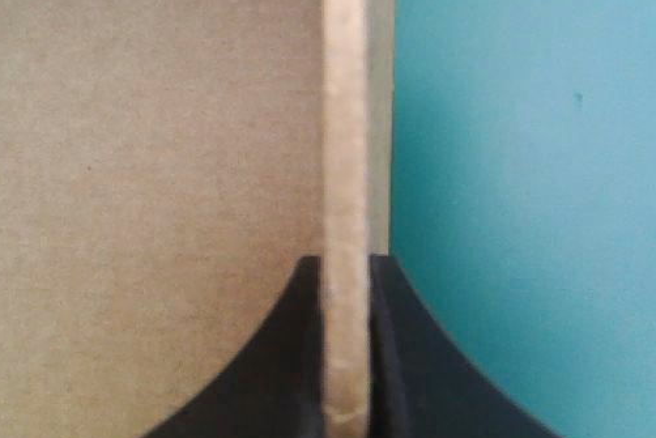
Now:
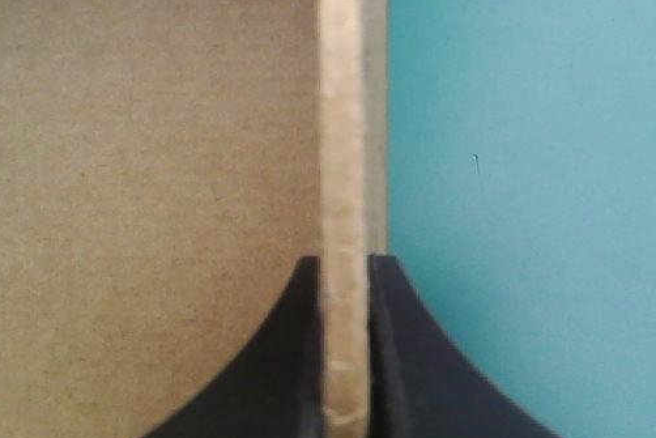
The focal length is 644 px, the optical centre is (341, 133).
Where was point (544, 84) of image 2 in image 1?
out of view
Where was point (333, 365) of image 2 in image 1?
moved
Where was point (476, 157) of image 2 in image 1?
[586, 96]
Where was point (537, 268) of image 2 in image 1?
out of view
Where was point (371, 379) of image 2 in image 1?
on the gripper
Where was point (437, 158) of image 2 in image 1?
[521, 94]
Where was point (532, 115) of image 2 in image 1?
out of view
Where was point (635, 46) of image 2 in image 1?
out of view
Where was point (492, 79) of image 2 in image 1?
out of view
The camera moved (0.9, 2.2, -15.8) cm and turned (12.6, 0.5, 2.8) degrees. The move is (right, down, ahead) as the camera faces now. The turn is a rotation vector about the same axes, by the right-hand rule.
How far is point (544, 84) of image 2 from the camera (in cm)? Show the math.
Match in image 1: out of view, so can't triangulate
Estimated depth: about 42.4 cm
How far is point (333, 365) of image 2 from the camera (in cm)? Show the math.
Match in image 1: it moved, so can't triangulate
Estimated depth: about 8.0 cm
